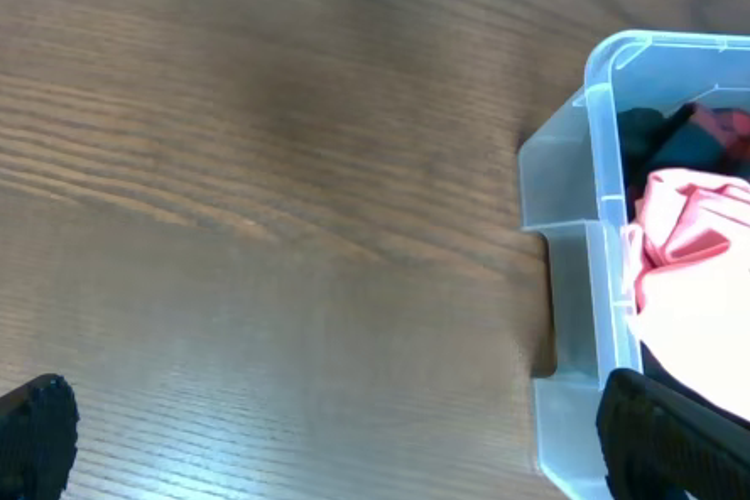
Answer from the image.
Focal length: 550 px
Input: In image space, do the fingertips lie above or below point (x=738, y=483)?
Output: above
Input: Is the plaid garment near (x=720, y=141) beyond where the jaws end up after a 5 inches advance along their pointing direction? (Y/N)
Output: Y
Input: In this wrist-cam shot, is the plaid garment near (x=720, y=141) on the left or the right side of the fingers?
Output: right
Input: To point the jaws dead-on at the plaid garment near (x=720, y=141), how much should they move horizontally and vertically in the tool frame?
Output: right 8.8 inches, down 1.1 inches
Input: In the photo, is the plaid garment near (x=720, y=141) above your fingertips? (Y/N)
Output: Y
